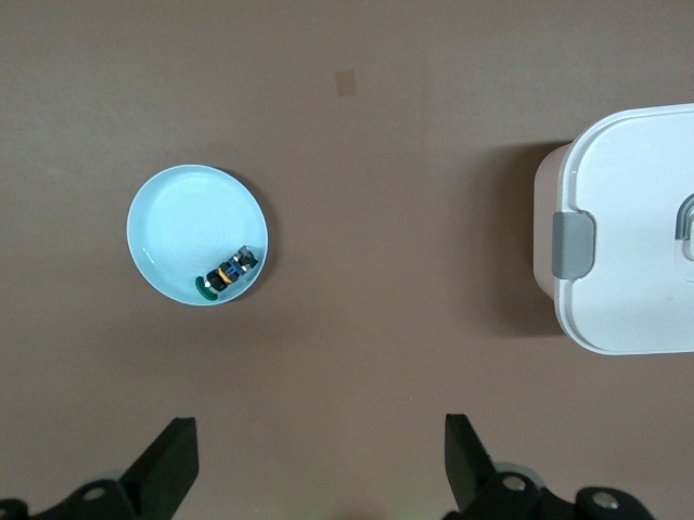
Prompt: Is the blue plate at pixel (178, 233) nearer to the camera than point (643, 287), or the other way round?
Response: The nearer one is point (643, 287).

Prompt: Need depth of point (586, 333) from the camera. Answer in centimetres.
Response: Point (586, 333) sits about 42 cm away.

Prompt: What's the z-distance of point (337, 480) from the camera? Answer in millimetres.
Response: Roughly 635 mm from the viewpoint.

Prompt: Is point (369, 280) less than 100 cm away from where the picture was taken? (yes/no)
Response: Yes

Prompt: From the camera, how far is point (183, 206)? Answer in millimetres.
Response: Its depth is about 553 mm.

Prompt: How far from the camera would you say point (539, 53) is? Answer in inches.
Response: About 20 in.

